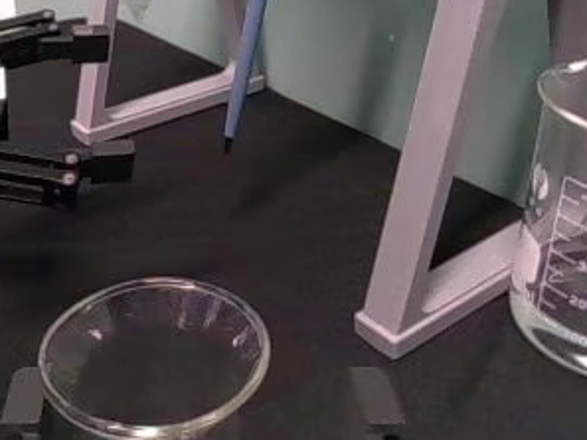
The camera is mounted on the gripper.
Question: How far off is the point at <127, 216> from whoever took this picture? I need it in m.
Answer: 0.460 m from the camera.

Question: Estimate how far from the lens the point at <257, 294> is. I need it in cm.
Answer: 40.3 cm, roughly.

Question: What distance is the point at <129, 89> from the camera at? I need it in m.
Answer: Roughly 0.632 m from the viewpoint.

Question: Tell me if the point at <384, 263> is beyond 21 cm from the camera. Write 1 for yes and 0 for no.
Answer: 1

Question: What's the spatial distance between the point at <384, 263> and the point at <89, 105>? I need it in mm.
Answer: I'd say 264 mm.

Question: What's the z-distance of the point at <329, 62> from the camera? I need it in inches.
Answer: Depth: 22.6 in.

